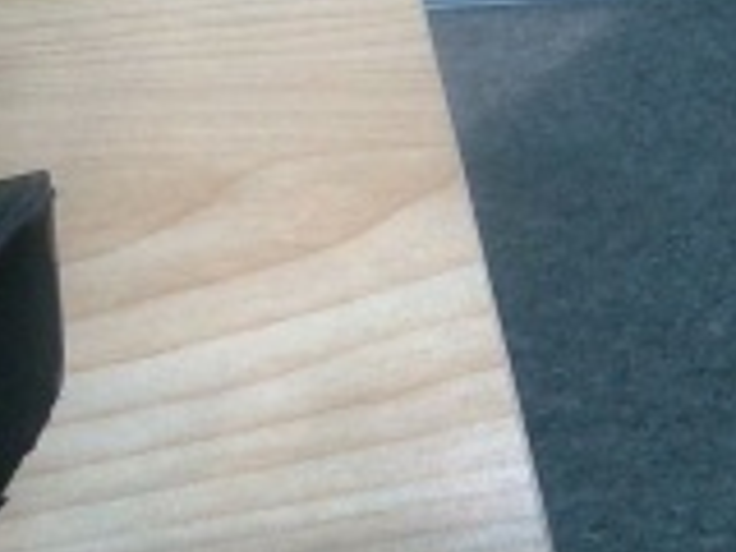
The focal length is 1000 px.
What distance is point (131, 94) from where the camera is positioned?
0.199m

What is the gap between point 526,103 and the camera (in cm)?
112.2

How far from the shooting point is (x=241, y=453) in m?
0.145

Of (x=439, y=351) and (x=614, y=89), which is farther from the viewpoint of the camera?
(x=614, y=89)

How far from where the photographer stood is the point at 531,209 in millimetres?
1016

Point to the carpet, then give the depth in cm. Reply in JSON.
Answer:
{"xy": [706, 190], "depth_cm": 102.5}

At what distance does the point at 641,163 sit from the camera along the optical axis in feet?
3.458

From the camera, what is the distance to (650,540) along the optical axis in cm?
78.6

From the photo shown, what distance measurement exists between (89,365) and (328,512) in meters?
0.045

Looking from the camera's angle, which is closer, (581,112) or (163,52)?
(163,52)

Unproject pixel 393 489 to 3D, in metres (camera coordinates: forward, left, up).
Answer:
(0.140, -0.003, -0.029)

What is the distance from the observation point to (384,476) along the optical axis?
142 millimetres

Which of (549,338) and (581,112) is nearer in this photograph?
(549,338)

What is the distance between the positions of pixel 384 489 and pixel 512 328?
31.10 inches

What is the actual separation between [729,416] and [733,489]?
6.8cm

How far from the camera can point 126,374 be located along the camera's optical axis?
154mm

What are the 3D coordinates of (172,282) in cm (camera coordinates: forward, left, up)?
(16.6, 3.2, -0.1)

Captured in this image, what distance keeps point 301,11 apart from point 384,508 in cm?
12.1
